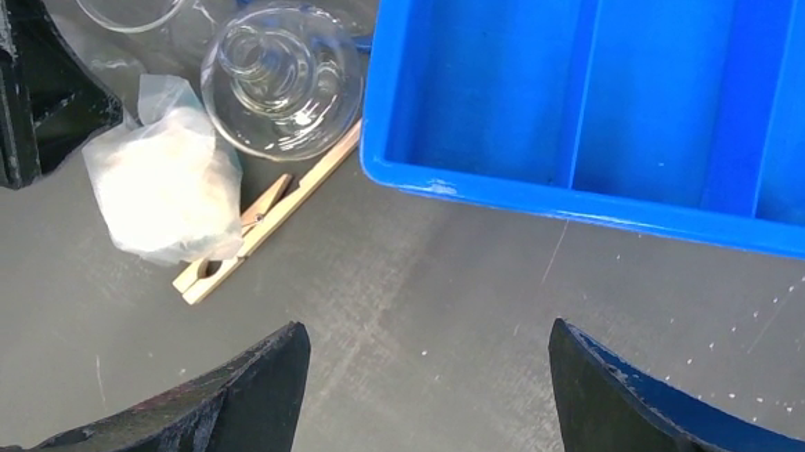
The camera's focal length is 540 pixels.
Should someone who says the wad at column 166, row 188 appears left of the gripper in the wrist camera view be corrected? No.
Pushing the thin wooden stick at column 270, row 223 from its left side in the image, would it travel toward the edge or the middle of the photo? The middle.
